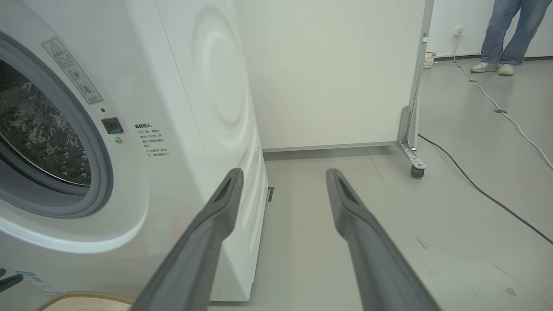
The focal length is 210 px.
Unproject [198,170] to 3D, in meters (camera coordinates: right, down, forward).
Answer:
(-0.114, -0.002, 0.314)

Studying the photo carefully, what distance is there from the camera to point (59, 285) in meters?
0.523

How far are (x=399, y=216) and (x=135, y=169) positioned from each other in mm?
735

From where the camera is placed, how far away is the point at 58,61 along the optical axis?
245 millimetres

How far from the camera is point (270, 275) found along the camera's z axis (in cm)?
58.6

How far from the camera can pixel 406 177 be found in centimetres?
84.8

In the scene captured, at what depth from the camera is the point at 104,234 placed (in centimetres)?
41.7

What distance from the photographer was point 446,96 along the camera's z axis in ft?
5.150

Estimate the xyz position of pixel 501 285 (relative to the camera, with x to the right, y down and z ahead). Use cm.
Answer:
(52.8, 26.8, 46.7)

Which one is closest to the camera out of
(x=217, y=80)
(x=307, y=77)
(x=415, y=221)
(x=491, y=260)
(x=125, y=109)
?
(x=125, y=109)

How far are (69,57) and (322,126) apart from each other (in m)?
0.793

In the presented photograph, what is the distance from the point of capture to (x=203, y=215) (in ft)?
0.272

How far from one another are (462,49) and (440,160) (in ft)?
8.858

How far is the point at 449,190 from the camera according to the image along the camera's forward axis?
751 millimetres

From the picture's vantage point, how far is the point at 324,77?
2.605 feet

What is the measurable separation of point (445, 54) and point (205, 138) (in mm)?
3261

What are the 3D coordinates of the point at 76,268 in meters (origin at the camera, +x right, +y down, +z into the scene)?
(-0.450, 0.220, 0.463)

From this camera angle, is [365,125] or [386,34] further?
[365,125]

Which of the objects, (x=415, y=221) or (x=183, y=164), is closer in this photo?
(x=183, y=164)

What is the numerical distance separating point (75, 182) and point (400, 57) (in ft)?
3.354

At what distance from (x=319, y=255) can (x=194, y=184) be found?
452 mm

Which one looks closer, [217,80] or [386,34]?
[217,80]

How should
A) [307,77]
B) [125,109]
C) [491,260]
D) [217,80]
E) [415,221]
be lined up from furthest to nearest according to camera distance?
[307,77], [415,221], [491,260], [217,80], [125,109]
